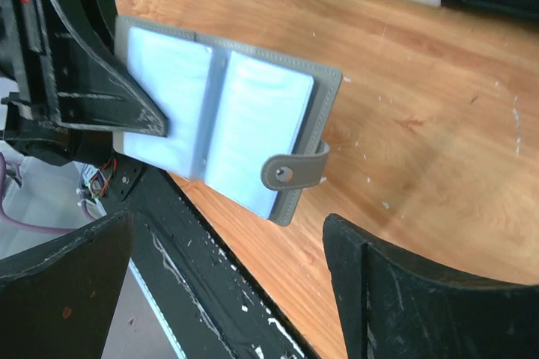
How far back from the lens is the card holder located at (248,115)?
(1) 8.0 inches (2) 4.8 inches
(1)
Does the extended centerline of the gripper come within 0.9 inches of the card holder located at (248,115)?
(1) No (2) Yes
(2)
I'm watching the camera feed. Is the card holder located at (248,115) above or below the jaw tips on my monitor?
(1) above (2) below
(1)
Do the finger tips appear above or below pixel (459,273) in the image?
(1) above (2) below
(1)
